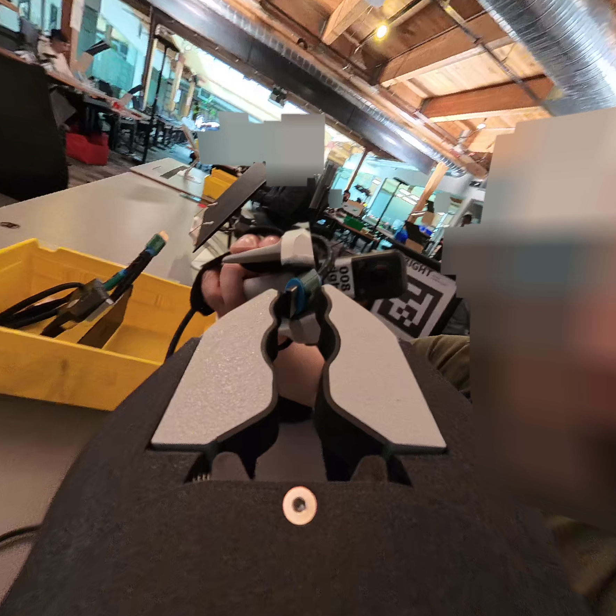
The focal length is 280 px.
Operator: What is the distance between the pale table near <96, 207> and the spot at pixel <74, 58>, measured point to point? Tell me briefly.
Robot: I get 576.1 centimetres.
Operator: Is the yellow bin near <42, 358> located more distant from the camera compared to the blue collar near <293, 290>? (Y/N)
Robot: Y
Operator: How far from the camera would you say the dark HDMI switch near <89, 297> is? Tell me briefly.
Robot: Depth: 33.6 centimetres.
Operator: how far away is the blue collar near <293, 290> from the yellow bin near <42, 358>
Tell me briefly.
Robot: roughly 32.4 centimetres
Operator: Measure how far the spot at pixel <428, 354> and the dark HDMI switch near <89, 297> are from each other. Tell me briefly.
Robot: 47.3 centimetres
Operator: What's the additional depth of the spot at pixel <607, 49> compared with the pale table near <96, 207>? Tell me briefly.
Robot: The spot at pixel <607, 49> is 110.6 centimetres farther back.
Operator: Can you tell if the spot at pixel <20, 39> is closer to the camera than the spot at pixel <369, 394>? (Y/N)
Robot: N
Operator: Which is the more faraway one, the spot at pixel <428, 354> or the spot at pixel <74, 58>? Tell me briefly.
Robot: The spot at pixel <74, 58> is the more distant one.
